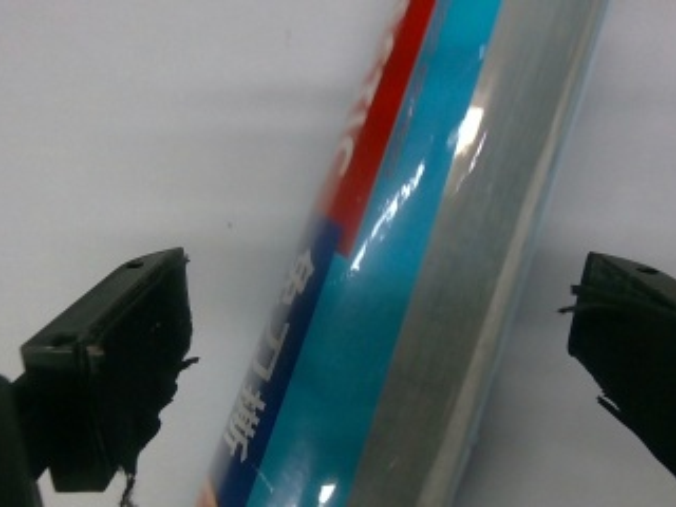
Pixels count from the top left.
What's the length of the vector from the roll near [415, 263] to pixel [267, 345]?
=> 4.1 cm
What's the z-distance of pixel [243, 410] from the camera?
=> 10.7 cm
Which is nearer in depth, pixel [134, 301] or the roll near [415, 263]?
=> pixel [134, 301]
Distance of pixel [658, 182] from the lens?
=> 15.4 cm
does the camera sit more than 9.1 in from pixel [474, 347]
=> no
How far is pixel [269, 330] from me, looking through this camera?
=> 11.4 cm
